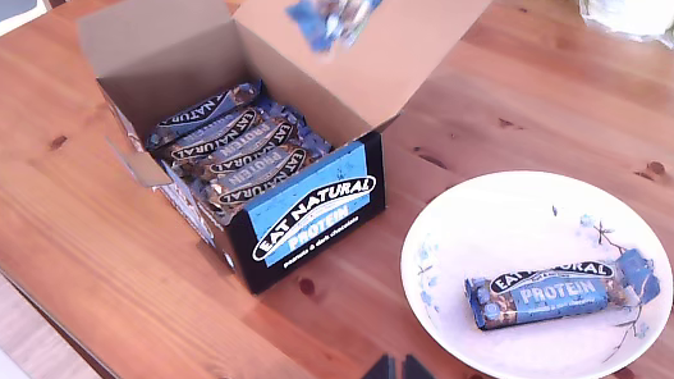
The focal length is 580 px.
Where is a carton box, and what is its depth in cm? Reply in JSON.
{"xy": [163, 49], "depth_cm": 54.8}
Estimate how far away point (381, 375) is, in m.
0.118
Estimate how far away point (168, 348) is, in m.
0.442
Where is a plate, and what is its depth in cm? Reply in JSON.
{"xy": [498, 223], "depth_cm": 48.7}
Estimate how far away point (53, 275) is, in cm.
49.2
